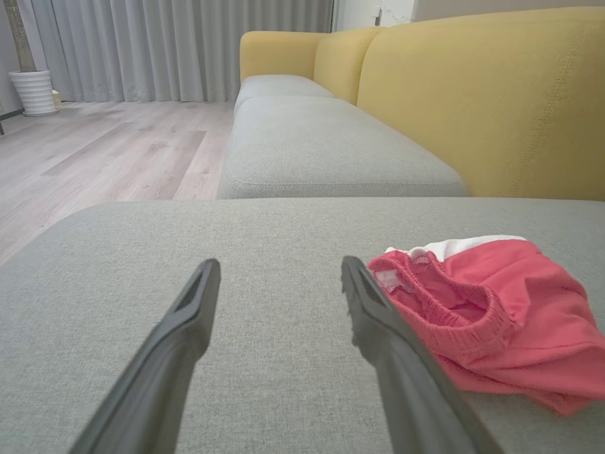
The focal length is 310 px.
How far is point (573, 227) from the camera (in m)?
0.402
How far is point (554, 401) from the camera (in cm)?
18.6
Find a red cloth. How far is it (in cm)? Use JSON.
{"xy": [493, 304], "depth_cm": 18.2}
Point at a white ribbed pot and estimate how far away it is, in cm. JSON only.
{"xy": [33, 82], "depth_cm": 260.7}
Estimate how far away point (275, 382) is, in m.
0.215
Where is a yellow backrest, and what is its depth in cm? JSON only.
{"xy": [529, 92], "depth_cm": 57.3}
